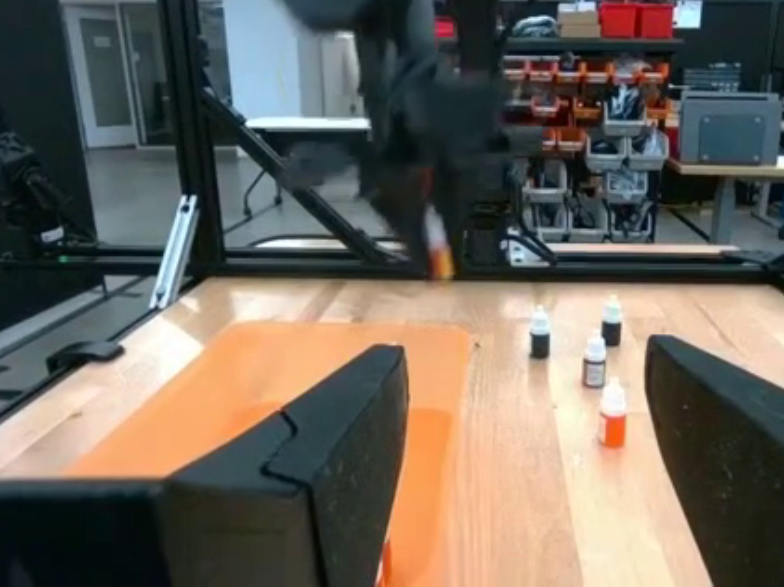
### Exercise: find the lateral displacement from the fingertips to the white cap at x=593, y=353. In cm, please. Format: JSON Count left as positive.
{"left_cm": -9}

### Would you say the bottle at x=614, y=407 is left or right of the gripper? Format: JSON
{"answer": "right"}

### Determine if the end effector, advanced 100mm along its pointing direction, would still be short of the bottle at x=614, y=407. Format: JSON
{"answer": true}

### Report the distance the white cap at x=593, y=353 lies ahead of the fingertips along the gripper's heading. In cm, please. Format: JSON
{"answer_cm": 35}

